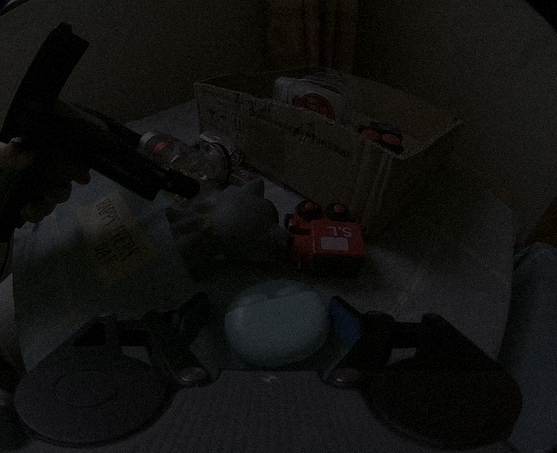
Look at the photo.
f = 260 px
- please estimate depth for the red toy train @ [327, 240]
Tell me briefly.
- It's about 0.163 meters away.
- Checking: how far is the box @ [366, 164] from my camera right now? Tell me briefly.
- Somewhere near 0.157 meters.
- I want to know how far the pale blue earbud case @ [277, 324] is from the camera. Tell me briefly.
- Depth: 0.120 meters.
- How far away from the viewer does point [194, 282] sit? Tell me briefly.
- About 0.171 meters from the camera.
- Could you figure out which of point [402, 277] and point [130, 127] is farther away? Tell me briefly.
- Point [130, 127] is further.
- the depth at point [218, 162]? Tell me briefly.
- Close to 0.221 meters.
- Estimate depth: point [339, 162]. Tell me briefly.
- Maybe 0.174 meters.
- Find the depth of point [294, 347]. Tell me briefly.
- 0.114 meters from the camera.
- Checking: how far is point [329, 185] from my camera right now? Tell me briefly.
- Approximately 0.193 meters.
